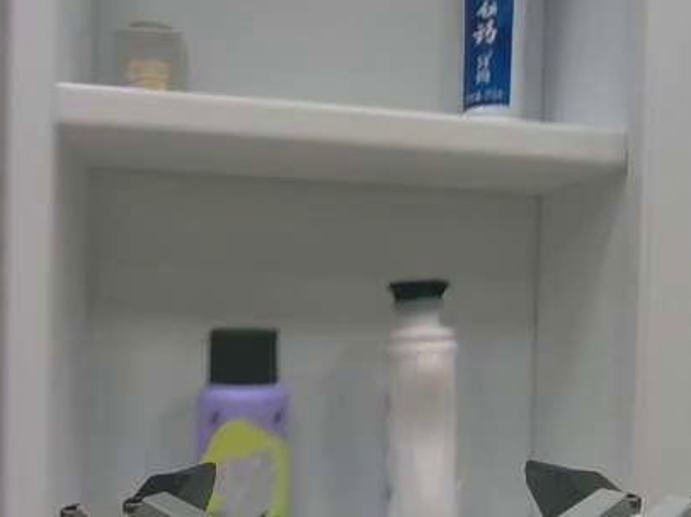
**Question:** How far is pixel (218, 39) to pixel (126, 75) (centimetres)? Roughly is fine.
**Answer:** Roughly 6 centimeters

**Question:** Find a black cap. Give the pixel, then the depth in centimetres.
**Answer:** (244, 356), 31 centimeters

